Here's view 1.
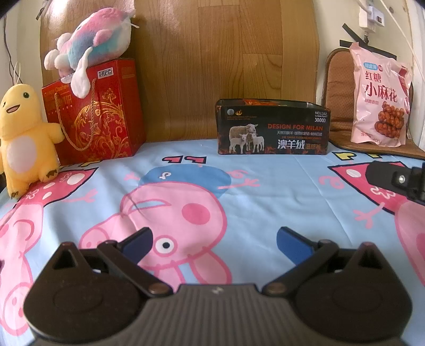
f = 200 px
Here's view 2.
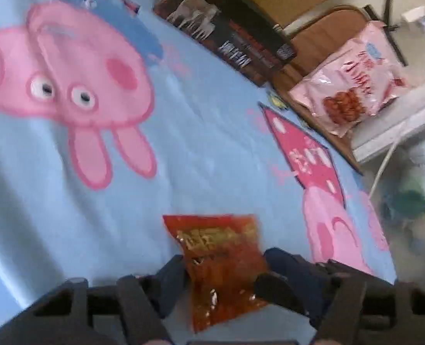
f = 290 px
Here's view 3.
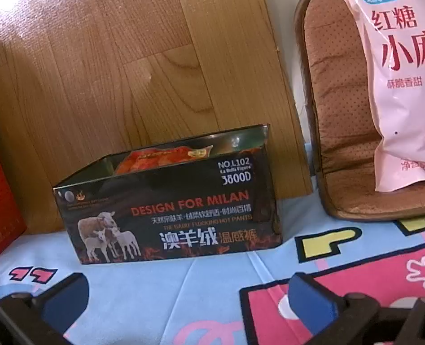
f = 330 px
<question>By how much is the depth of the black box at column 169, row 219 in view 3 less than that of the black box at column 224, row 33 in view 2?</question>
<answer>0.07m</answer>
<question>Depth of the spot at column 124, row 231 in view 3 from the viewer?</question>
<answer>0.28m</answer>
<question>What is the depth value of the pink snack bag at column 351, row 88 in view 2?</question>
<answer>0.48m</answer>
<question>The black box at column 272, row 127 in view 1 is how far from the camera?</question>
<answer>0.30m</answer>
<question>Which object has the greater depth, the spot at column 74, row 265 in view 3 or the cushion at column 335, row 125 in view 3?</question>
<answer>the cushion at column 335, row 125 in view 3</answer>
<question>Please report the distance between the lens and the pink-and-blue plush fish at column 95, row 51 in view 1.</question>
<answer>0.23m</answer>
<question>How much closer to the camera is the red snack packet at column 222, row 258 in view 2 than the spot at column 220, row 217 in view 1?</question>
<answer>0.03m</answer>
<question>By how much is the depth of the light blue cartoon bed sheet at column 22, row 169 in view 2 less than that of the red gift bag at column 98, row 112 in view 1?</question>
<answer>0.19m</answer>
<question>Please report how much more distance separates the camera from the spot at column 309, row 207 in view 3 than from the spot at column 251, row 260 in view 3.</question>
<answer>0.07m</answer>
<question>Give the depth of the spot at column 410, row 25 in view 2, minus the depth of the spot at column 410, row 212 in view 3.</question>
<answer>0.19m</answer>
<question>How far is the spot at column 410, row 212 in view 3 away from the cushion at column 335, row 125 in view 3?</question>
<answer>0.15m</answer>
